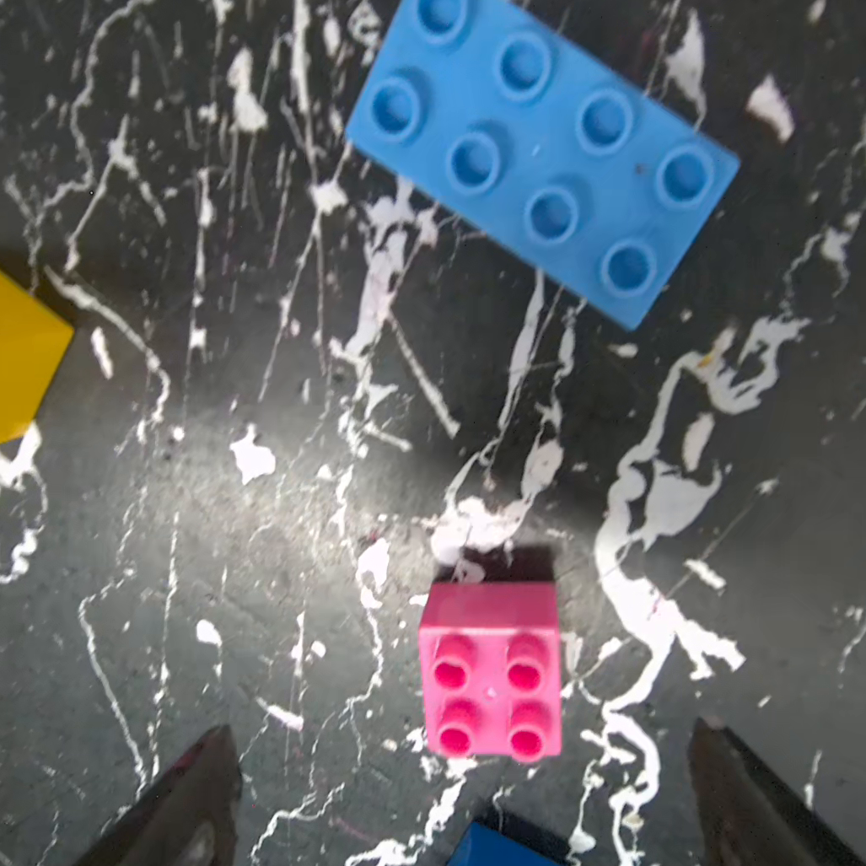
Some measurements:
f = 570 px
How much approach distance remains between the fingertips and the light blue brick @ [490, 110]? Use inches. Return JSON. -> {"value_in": 2.0}
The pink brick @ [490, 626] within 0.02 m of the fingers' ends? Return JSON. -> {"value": false}
